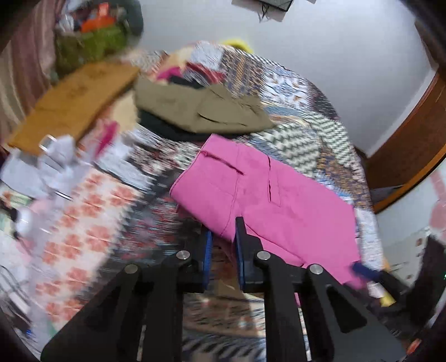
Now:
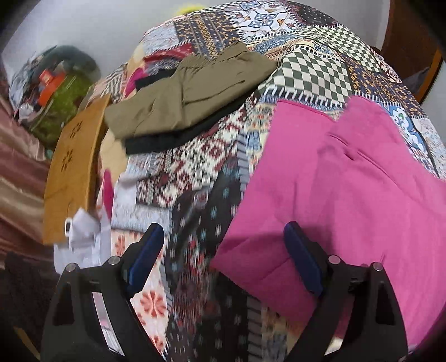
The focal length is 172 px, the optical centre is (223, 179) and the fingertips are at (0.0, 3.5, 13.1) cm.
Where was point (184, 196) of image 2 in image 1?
[168, 172]
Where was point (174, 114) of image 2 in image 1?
[187, 117]
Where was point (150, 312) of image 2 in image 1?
[90, 244]
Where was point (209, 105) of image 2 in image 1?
[214, 126]
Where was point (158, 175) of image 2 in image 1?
[152, 149]
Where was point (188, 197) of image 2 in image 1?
[171, 173]
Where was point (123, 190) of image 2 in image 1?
[120, 143]
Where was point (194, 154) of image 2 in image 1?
[186, 152]
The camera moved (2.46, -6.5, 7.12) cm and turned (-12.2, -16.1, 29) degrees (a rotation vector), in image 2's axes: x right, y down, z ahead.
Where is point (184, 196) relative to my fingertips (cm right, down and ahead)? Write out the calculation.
Same point in image 1: (168, 172)
Lens distortion: small
Corrected for the turn = (168, 172) rotated by (12.2, 16.1, -29) degrees = (210, 152)
Parallax in y = 152 - 196 = -44 px
Pixels from centre = 152 - 179 = -27 px
Depth = (focal length * move down - pixels from centre * move ahead) / parallax = (172 * (-6.5) - (-27) * 7.12) / (-44) = (-1118 - (-192.24)) / (-44) = -925.76 / (-44) = 21.0 cm
Right of the camera = (x - centre x) * depth / focal length = (184 - 223) * 21.0 / 172 = -4.8 cm
Down from the camera = (y - centre y) * depth / focal length = (196 - 179) * 21.0 / 172 = 2.1 cm
From the fingertips = (right, down, depth) - fingertips = (-4.8, 2.1, 21.0) - (0.0, 3.5, 13.1) = (-4.8, -1.4, 7.9) cm
Between the fingers? no
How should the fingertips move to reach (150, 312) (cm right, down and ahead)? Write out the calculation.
Same point in image 1: (90, 244)
Lens distortion: too large to triangulate
Depth by eye ~ 16.3 cm
Right of the camera ~ -9.8 cm
Down from the camera ~ 18.0 cm
From the fingertips = (right, down, depth) - fingertips = (-9.8, 18.0, 16.3) - (0.0, 3.5, 13.1) = (-9.8, 14.5, 3.2) cm
Between the fingers? no
